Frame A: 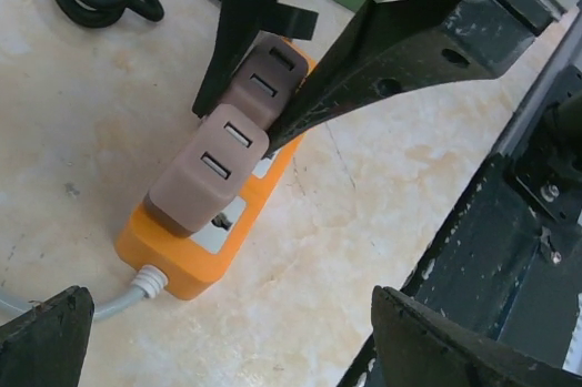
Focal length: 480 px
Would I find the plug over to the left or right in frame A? left
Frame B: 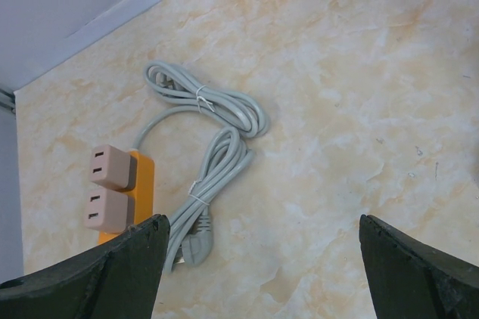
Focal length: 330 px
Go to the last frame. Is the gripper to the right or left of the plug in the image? right
